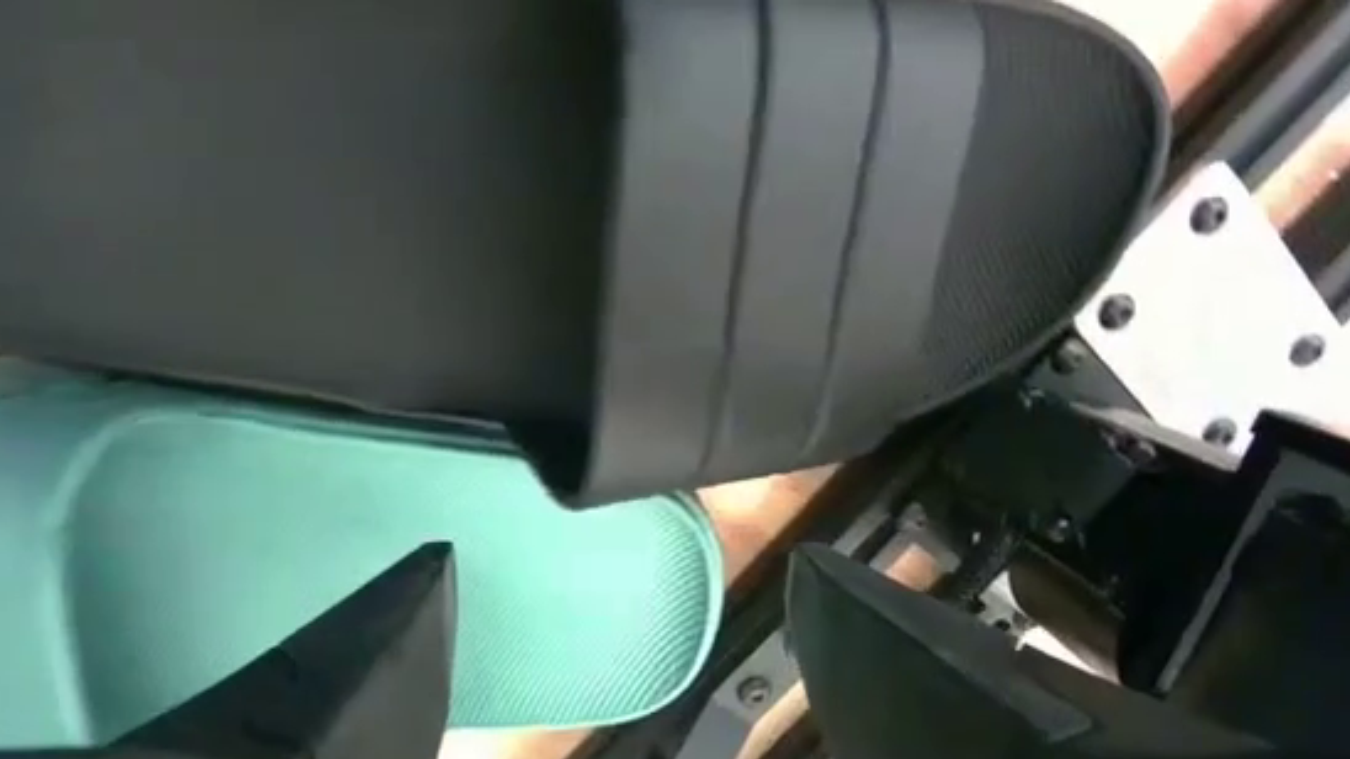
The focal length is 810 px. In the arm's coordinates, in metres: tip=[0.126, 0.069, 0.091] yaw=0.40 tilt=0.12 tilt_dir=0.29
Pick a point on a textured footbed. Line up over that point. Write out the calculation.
Textured footbed: at (38, 491)
Going straight down, the gripper lands at: (600, 463)
Gap right in the picture ≈ -0.095 m
Gap up in the picture ≈ 0.000 m
Picture right, in the arm's axes = (cos(yaw), sin(yaw)) = (cos(0.40), sin(0.40)) = (0.921, 0.389)
Picture up, in the arm's axes = (-sin(yaw), cos(yaw)) = (-0.389, 0.921)
Move = gap right * picture right + gap up * picture up = -0.095 * (0.921, 0.389) + 0.000 * (-0.389, 0.921) = (-0.087, -0.037) m
Target = tip + move = (0.126, 0.069) + (-0.087, -0.037) = (0.039, 0.032) m
Length of the move = sqrt((-0.087)^2 + (-0.037)^2) = 0.095 m
Lined up before the move (within 0.02 m)? 0.095 >= 0.02, so no
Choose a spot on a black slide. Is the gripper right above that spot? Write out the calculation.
Black slide: at (678, 232)
Going straight down, the gripper lands at: (600, 463)
Gap right in the picture ≈ 0.013 m
Gap up in the picture ≈ 0.040 m
Picture right, in the arm's axes = (cos(yaw), sin(yaw)) = (cos(0.40), sin(0.40)) = (0.921, 0.389)
Picture up, in the arm's axes = (-sin(yaw), cos(yaw)) = (-0.389, 0.921)
Move = gap right * picture right + gap up * picture up = 0.013 * (0.921, 0.389) + 0.040 * (-0.389, 0.921) = (-0.004, 0.042) m
Target = tip + move = (0.126, 0.069) + (-0.004, 0.042) = (0.122, 0.111) m
Length of the move = sqrt((-0.004)^2 + 0.042^2) = 0.042 m
Lined up (within 0.02 m)? 0.042 >= 0.02, so no
